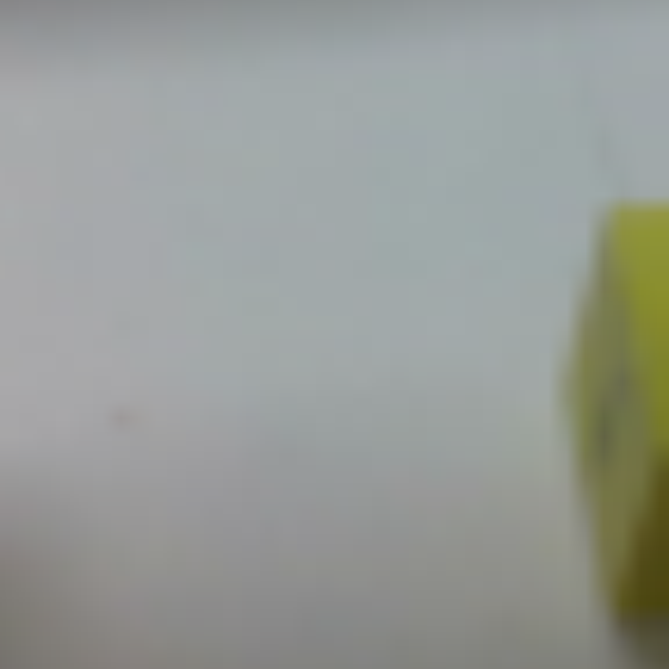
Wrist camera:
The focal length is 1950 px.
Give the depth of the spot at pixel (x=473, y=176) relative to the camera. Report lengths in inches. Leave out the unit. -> 9.8
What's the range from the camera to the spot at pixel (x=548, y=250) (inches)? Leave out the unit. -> 9.6
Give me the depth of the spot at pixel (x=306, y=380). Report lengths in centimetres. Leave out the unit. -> 23.1
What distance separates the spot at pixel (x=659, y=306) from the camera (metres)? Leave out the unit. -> 0.196
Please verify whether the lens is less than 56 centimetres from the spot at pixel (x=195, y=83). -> Yep.
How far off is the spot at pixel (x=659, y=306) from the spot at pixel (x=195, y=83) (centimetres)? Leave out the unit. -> 8.4
